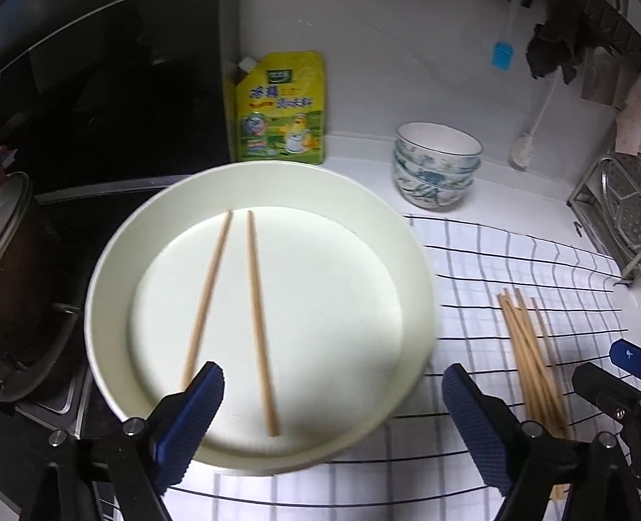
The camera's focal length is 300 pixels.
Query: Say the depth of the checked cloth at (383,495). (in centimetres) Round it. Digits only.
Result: 18
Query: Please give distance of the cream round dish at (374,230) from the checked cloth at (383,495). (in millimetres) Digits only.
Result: 249
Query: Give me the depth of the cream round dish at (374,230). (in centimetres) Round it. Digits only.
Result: 30
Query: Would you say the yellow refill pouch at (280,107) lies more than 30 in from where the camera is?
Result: no
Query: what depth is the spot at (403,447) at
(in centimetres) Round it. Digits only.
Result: 21
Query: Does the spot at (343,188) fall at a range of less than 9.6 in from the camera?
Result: no
